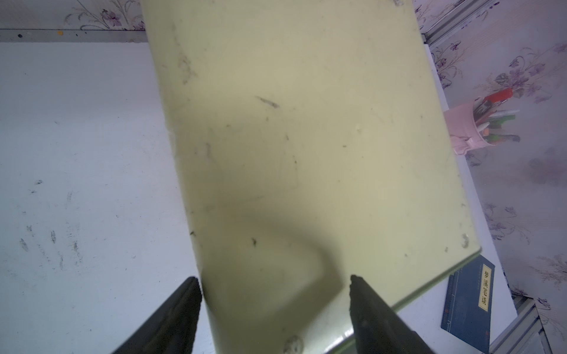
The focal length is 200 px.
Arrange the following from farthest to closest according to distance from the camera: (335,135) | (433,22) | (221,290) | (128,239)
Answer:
(433,22) > (128,239) > (335,135) > (221,290)

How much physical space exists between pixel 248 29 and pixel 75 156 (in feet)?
0.96

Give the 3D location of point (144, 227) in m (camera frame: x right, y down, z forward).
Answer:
(-0.184, 0.067, 0.267)

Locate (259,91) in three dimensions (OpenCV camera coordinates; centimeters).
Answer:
(-1.1, -4.0, 10.1)

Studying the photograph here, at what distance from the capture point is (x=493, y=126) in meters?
0.36

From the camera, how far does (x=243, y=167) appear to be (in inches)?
3.65

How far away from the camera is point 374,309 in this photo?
0.08 meters

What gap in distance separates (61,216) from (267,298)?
302 millimetres

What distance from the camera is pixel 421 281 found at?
12.3 cm

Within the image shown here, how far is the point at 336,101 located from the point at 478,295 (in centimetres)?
61.6

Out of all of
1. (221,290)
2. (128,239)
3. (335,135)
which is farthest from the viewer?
(128,239)

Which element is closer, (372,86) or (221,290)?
(221,290)

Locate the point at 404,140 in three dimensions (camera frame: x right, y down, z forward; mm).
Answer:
(83, -21, 133)

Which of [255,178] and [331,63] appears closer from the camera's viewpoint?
[255,178]

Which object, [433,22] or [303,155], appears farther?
[433,22]

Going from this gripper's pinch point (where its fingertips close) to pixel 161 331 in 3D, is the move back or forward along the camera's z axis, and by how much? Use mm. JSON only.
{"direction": "back", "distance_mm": 34}

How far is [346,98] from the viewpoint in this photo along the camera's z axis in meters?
0.12

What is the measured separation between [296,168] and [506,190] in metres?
0.75

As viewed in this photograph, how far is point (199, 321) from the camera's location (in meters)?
0.27

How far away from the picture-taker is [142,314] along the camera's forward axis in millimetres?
253

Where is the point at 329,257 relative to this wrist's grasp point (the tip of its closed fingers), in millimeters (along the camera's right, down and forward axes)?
(24, -11, 6)

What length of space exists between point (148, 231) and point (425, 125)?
0.33m

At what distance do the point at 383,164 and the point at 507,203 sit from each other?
0.70 metres

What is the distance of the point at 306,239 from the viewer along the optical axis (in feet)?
0.32

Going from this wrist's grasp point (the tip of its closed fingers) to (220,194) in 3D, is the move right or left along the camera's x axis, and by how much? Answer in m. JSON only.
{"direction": "left", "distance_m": 0.027}

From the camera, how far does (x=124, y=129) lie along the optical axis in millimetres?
277

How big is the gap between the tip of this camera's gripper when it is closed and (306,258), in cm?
1.7
